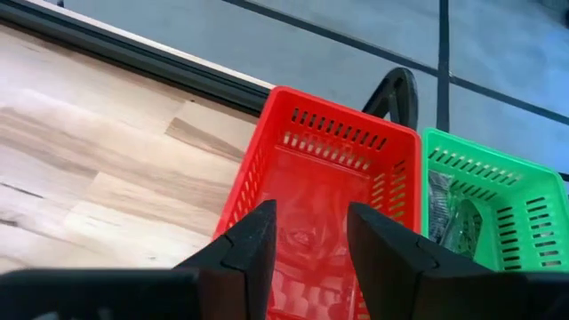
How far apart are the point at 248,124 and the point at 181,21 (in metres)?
1.607

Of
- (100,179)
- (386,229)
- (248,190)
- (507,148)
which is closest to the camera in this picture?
(386,229)

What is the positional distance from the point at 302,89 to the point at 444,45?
1.134 meters

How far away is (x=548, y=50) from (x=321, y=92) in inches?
75.39

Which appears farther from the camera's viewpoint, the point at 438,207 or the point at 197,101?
the point at 197,101

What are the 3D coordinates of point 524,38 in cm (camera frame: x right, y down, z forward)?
(179.8, -91.7, 214.6)

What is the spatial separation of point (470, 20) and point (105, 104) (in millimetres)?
2637

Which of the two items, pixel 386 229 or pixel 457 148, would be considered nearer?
pixel 386 229

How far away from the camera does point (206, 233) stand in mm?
204

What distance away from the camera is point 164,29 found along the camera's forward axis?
1525 millimetres

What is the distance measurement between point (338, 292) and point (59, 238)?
188 mm

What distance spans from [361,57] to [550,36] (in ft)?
5.692

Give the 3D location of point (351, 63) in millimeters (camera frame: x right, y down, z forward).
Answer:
(385, -560, 1653)

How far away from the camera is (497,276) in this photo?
0.040 meters

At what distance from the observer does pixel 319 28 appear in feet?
5.779

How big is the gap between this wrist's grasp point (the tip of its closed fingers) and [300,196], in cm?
12.1

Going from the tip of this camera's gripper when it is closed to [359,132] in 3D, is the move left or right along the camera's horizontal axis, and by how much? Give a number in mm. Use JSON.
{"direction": "right", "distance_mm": 47}

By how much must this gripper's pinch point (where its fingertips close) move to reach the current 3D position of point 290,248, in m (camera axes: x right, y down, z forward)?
(-0.006, 0.044, 0.100)

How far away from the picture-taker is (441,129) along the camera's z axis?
150.9 centimetres

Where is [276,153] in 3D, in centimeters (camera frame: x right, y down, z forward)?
(-0.6, -0.7, 24.2)

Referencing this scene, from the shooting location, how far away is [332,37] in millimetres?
1737

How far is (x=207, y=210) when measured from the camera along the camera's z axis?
0.212 metres

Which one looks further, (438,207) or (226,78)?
(226,78)

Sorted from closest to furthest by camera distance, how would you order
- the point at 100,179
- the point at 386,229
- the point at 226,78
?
the point at 386,229 → the point at 100,179 → the point at 226,78

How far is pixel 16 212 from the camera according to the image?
18.8 centimetres

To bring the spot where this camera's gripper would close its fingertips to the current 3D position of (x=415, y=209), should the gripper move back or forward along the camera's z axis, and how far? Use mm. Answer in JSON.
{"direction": "forward", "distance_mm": 72}

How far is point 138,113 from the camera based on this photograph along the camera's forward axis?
0.241m
